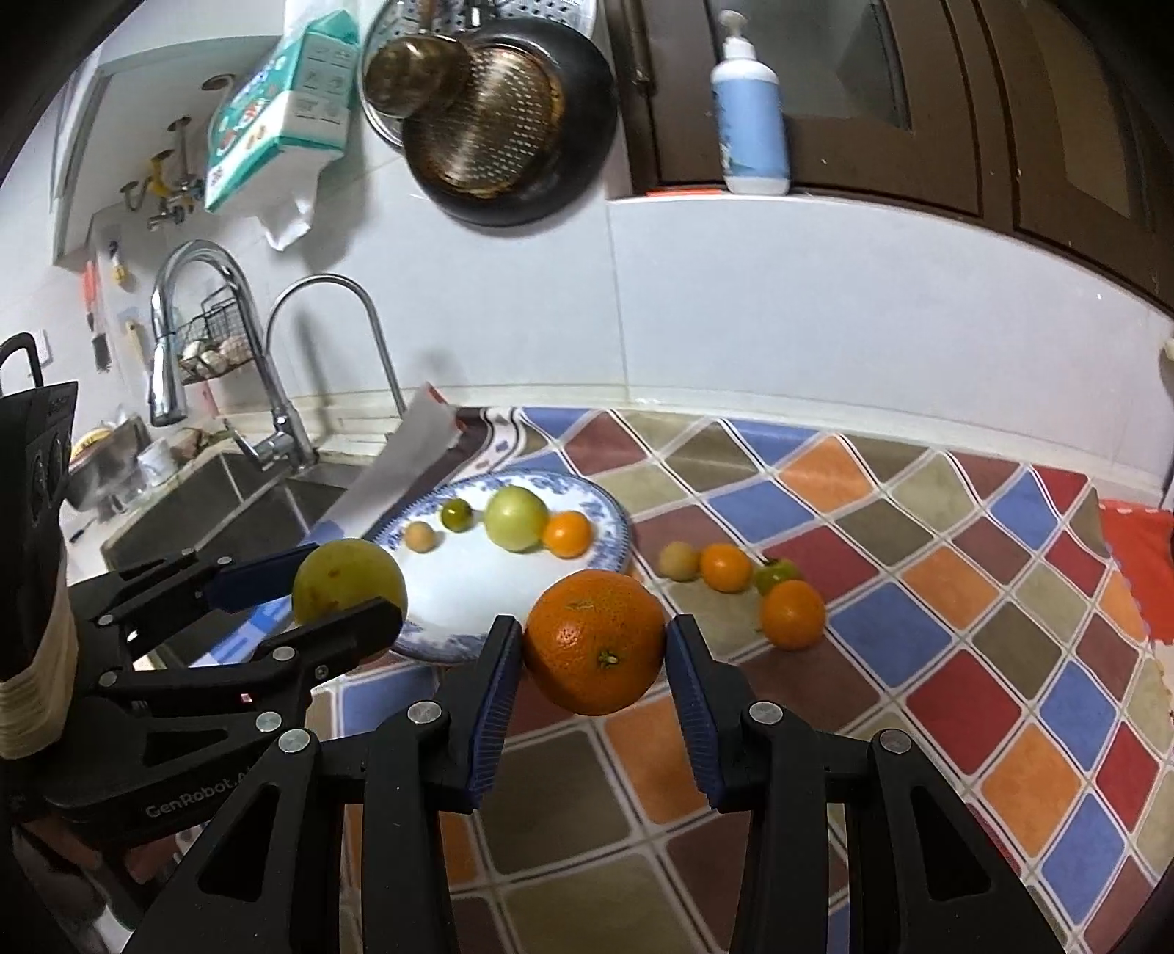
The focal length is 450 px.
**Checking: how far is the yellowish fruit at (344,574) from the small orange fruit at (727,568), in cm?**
22.2 centimeters

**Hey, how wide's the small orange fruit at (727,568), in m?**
0.035 meters

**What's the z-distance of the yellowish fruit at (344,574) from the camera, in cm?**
14.3 centimeters

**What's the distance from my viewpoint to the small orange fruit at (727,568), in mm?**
280 millimeters

